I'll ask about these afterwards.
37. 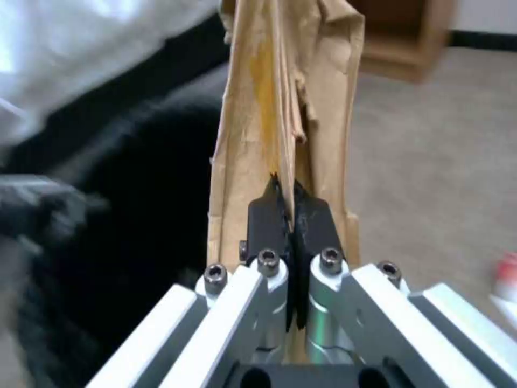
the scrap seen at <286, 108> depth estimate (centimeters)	13
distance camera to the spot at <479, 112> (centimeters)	80
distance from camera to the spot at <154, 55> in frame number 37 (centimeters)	66
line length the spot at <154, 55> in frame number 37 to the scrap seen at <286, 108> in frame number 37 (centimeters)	64
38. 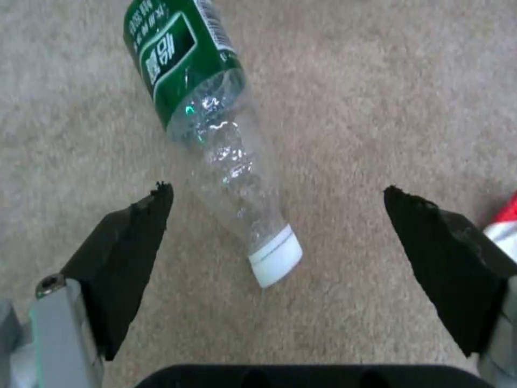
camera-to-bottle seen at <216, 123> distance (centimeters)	15
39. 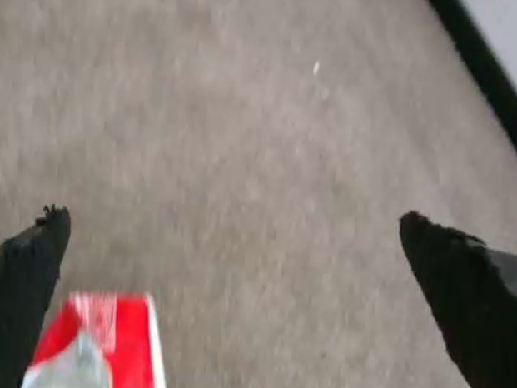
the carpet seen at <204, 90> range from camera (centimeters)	38
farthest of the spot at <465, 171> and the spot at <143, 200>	spot at <465, 171>
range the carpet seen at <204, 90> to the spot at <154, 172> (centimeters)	10
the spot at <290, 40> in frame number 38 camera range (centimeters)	24
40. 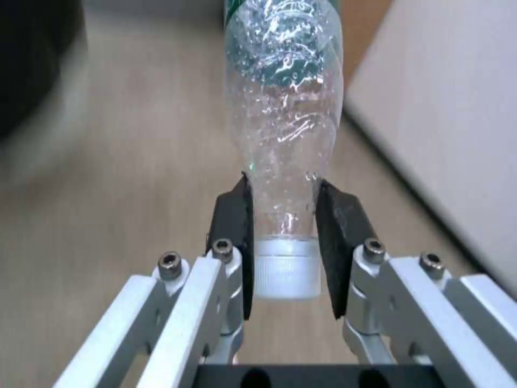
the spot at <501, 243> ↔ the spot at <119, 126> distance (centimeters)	108
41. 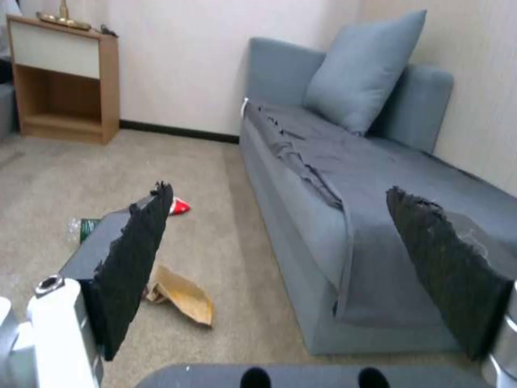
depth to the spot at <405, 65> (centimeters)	122
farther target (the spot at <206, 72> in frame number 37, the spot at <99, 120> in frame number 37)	spot at <206, 72> in frame number 37
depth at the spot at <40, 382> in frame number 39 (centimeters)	19
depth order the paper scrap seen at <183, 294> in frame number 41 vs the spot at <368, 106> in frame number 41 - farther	spot at <368, 106> in frame number 41
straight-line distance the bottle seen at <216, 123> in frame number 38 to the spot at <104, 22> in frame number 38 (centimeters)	13
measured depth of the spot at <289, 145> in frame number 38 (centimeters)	21
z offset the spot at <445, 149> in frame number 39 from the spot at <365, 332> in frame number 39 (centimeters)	26
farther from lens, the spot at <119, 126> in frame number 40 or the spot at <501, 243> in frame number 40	spot at <501, 243> in frame number 40
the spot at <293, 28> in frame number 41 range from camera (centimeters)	183
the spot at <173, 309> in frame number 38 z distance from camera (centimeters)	17
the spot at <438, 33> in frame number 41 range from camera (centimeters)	125
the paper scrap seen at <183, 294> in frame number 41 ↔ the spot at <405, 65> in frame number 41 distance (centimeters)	122
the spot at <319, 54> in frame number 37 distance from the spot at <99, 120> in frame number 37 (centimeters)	64
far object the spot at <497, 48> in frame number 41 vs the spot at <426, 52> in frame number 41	spot at <426, 52> in frame number 41
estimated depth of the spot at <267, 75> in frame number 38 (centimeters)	22
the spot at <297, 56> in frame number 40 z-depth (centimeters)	11
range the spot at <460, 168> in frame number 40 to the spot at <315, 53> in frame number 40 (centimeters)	95
